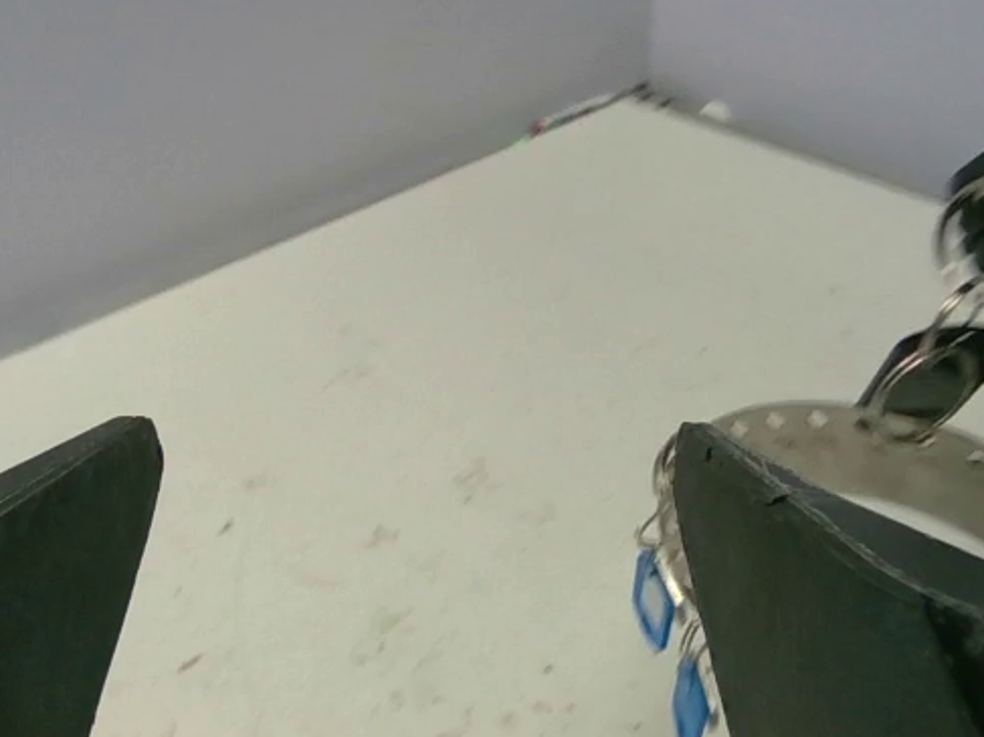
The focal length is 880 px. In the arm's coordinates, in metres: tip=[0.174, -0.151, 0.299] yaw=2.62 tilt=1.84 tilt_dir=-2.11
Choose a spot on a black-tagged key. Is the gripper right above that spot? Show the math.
Black-tagged key: pixel (932, 388)
Where the gripper would land: below the picture
Gap right in the picture ≈ 0.104 m
Gap up in the picture ≈ 0.030 m
Picture right, in the arm's axes = (cos(yaw), sin(yaw)) = (cos(2.62), sin(2.62)) = (-0.867, 0.498)
Picture up, in the arm's axes = (-sin(yaw), cos(yaw)) = (-0.498, -0.867)
Move = gap right × picture right + gap up × picture up = 0.104 × (-0.867, 0.498) + 0.030 × (-0.498, -0.867) = (-0.105, 0.026) m
Goal = tip + move = (0.174, -0.151) + (-0.105, 0.026) = (0.069, -0.125) m
Length of the move = √((-0.105)² + 0.026²) = 0.108 m
Lined up (within 0.02 m)? 0.108 ≥ 0.02, so no
